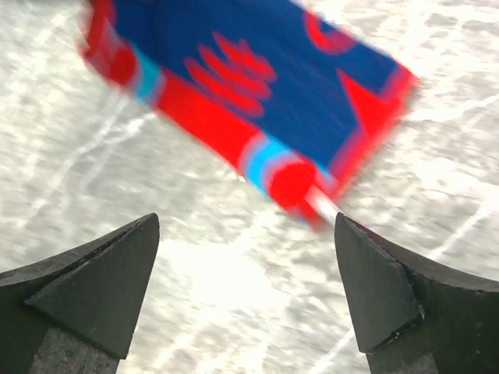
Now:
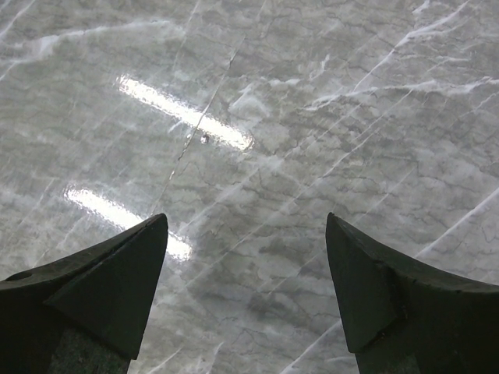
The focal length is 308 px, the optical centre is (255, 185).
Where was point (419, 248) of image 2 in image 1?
[430, 253]
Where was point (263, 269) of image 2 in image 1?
[296, 277]
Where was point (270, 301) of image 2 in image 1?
[304, 303]
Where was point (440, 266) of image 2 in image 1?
[452, 267]
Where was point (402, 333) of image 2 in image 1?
on the gripper
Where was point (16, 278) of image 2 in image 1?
on the gripper
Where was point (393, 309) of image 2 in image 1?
on the gripper
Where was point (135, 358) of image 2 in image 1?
on the gripper
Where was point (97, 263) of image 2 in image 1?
on the gripper
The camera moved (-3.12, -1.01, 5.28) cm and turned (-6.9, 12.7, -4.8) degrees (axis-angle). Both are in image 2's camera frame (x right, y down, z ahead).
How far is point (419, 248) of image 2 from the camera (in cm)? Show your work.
In image 1: (430, 253)
Lens distortion: small
Corrected for the turn = (430, 253) rotated by (6.9, -12.7, 4.8) degrees = (342, 221)
Parallax in x = 342 - 419 = -77 px
Pixels from centre = 342 - 255 = 87 px
Depth = (focal length * move right - pixels from centre * move ahead) / parallax = (308 * (-3.12) - 87 * 5.28) / (-77) = (-960.96 - 459.36) / (-77) = -1420.32 / (-77) = 18.4 cm
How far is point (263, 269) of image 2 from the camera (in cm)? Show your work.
In image 1: (296, 277)
Lens distortion: small
Corrected for the turn = (296, 277) rotated by (6.9, -12.7, 4.8) degrees = (221, 238)
Parallax in x = 221 - 263 = -42 px
Pixels from centre = 221 - 255 = -34 px
Depth = (focal length * move right - pixels from centre * move ahead) / parallax = (308 * (-3.12) - (-34) * 5.28) / (-42) = (-960.96 - (-179.52)) / (-42) = -781.44 / (-42) = 18.6 cm
